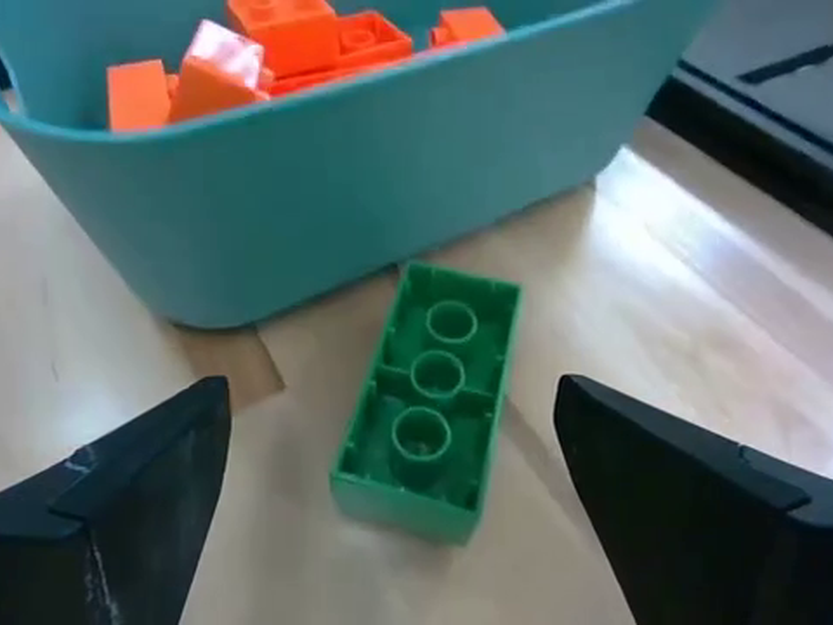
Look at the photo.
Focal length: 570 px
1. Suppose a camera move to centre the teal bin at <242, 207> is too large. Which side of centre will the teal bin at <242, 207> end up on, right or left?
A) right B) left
A)
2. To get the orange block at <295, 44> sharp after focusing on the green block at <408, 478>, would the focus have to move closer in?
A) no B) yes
A)
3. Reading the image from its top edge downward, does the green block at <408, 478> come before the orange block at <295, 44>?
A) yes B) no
B)
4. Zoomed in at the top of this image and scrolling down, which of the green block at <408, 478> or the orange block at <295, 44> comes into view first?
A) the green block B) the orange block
B)
